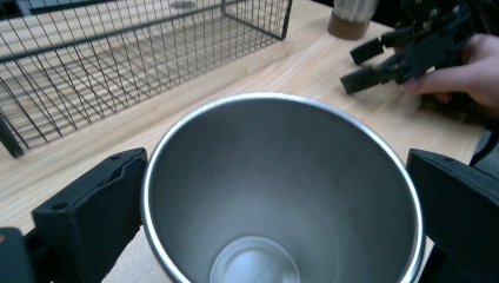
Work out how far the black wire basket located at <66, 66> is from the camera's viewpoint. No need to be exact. Approximately 314 millimeters.
